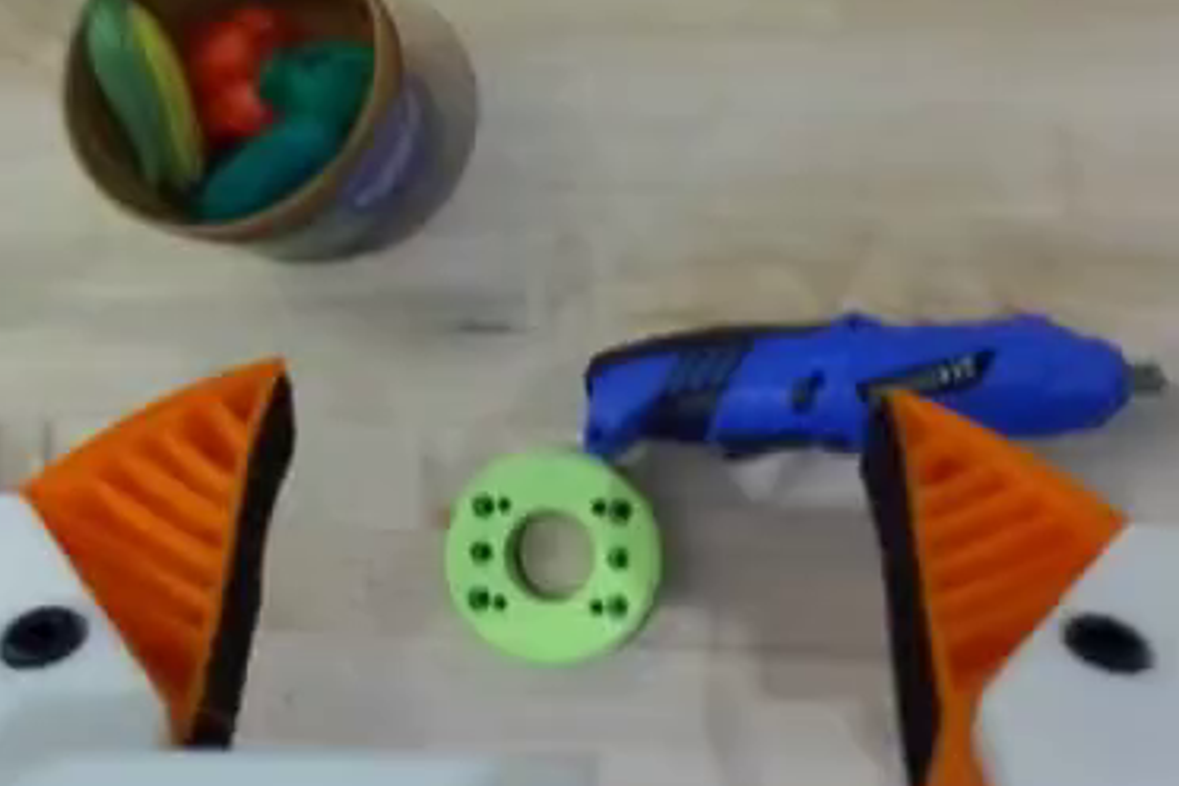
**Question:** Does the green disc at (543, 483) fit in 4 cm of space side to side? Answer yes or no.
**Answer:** no

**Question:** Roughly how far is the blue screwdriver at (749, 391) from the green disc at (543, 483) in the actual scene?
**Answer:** Estimated: 9.3 cm.

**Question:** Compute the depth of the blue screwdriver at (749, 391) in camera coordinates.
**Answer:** Around 44.7 cm.

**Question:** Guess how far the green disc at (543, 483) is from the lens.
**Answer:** 47.6 cm.

